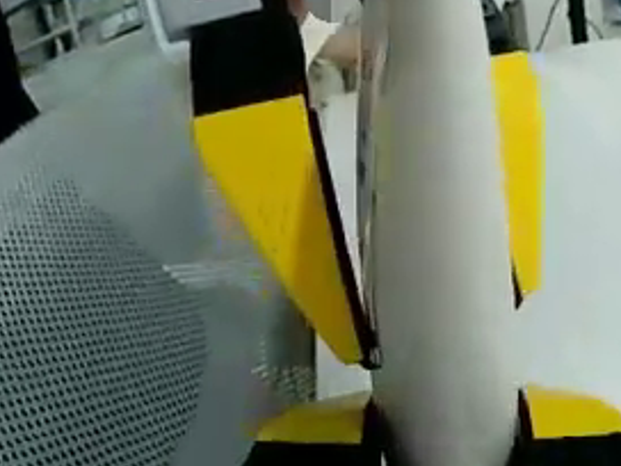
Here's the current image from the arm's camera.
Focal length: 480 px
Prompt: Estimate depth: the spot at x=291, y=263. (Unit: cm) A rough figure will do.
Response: Depth: 8 cm.

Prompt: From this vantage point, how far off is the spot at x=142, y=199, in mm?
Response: I'd say 290 mm.

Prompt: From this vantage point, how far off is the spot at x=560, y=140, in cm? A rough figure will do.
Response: Maybe 37 cm.

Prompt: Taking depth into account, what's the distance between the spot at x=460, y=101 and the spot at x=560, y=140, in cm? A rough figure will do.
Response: It's about 36 cm.

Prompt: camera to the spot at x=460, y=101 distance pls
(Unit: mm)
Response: Approximately 68 mm.

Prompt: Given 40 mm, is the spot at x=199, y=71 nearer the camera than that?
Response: No

